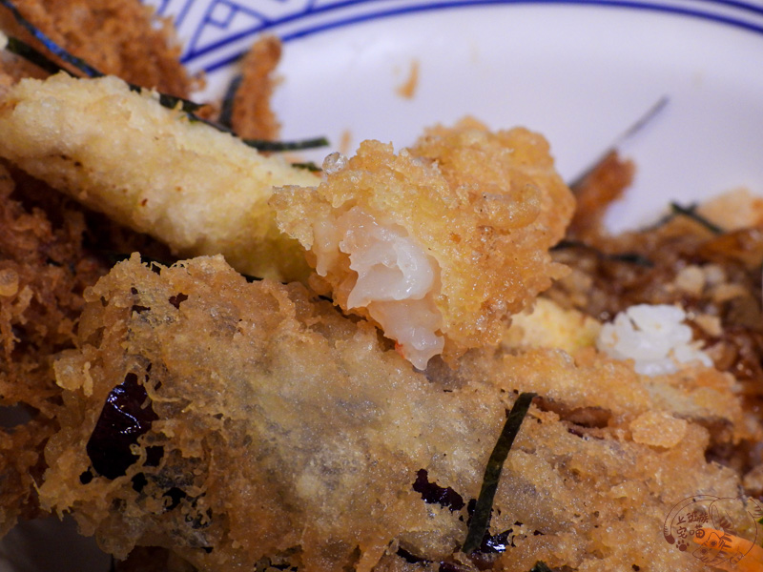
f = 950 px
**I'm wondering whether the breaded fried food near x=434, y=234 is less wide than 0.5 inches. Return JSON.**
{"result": false}

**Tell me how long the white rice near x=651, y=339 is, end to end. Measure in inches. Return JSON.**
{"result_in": 0.8}

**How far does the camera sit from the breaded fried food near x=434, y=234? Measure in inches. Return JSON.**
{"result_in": 4.9}

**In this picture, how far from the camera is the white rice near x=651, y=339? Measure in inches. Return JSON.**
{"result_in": 6.7}

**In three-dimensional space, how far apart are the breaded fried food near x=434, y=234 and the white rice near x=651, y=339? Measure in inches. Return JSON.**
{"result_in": 2.6}

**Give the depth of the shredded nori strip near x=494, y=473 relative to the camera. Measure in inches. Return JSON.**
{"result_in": 4.9}

